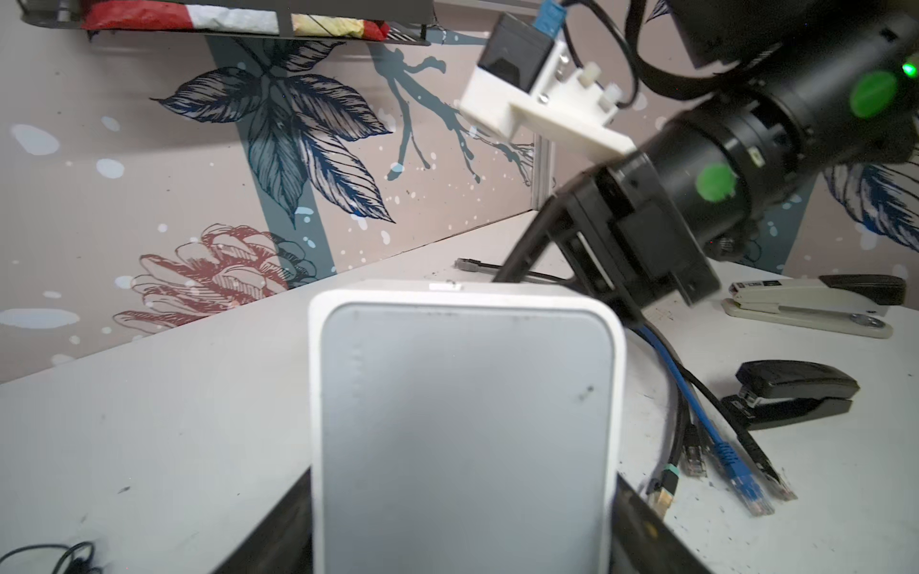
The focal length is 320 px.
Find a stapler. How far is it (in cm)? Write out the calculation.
Location: (790, 391)
Edges: (786, 360), (793, 423)
Size in pixels = sqrt((793 - 786)^2 + (423 - 360)^2) = 63 px
Physical size ≈ 5.0 cm
Depth = focal length * physical size / size in pixels = 320 * 5.0 / 63 = 25.4 cm
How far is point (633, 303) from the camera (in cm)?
14.4
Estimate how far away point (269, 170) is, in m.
0.518
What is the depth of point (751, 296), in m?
0.399
